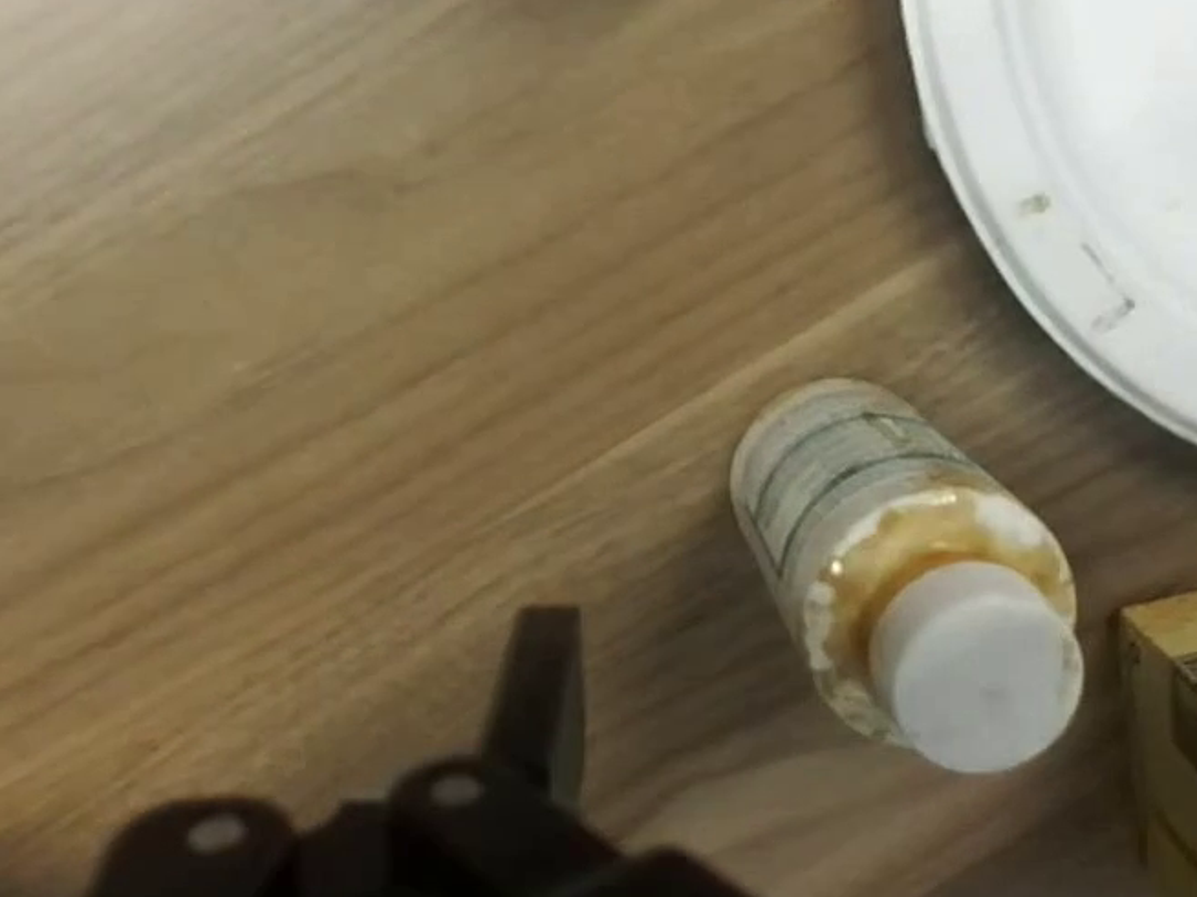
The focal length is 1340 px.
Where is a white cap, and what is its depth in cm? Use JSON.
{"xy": [974, 641], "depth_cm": 17.2}
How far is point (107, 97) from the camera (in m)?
0.230
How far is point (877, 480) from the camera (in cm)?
19.7
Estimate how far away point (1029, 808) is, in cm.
29.5
